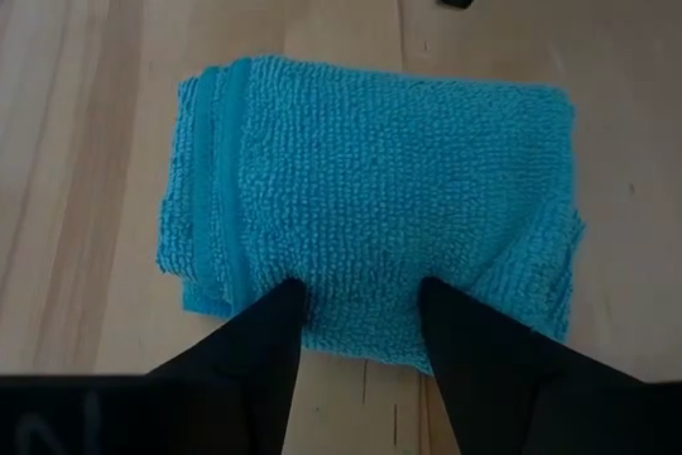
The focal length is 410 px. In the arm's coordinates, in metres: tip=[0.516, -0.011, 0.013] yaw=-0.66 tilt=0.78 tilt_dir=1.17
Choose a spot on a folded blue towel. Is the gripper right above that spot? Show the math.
Folded blue towel: at (368, 209)
Going straight down, the gripper lands at: (370, 303)
Offset right in the picture: about 0.003 m
Offset up in the picture: about 0.019 m
Picture right, in the arm's axes = (cos(yaw), sin(yaw)) = (cos(-0.66), sin(-0.66)) = (0.790, -0.613)
Picture up, in the arm's axes = (-sin(yaw), cos(yaw)) = (0.613, 0.790)
Move = offset right * picture right + offset up * picture up = 0.003 * (0.790, -0.613) + 0.019 * (0.613, 0.790) = (0.014, 0.013) m
New position = tip + move = (0.516, -0.011) + (0.014, 0.013) = (0.530, 0.002) m
Distance to move = sqrt(0.014^2 + 0.013^2) = 0.019 m
Lined up (within 0.02 m)? 0.019 < 0.02, so yes
